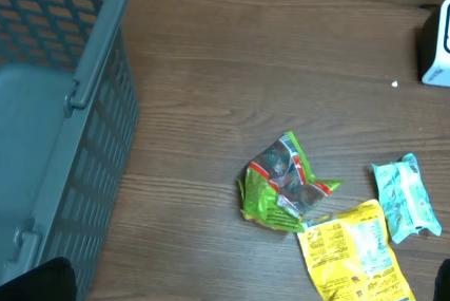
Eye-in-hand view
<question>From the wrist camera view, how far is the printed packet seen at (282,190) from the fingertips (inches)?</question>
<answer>approximately 15.0 inches</answer>
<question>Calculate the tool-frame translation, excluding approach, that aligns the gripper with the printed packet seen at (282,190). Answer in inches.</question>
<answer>right 1.7 inches, down 7.0 inches</answer>
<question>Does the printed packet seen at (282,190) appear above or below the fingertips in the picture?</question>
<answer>above</answer>
